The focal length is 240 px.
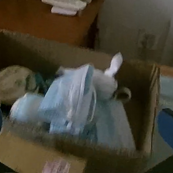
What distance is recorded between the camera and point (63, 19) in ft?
2.14

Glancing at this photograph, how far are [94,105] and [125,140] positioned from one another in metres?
0.05

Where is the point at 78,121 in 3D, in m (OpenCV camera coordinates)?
(-0.007, 0.033, 0.227)

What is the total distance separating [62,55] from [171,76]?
195mm

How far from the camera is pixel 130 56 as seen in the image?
1.02 meters

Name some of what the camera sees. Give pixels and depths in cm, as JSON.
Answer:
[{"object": "blue mask", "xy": [70, 103], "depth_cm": 23.0}, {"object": "tan plush", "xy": [4, 83], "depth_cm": 28.8}, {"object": "wooden nightstand", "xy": [24, 12], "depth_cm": 66.6}, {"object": "white plush", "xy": [109, 77], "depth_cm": 28.5}]

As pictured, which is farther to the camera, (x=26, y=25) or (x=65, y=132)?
(x=26, y=25)

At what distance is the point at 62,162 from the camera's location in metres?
0.20

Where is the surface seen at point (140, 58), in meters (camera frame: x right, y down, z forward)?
(0.230, -0.117, 1.013)

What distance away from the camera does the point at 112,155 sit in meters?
0.21

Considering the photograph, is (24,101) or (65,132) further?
(24,101)

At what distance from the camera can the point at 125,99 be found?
29.5cm

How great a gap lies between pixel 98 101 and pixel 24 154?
4.84 inches

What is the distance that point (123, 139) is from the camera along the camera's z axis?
0.837 ft

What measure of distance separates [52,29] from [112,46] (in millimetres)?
453

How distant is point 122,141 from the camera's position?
0.831 feet

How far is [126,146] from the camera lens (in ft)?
0.82
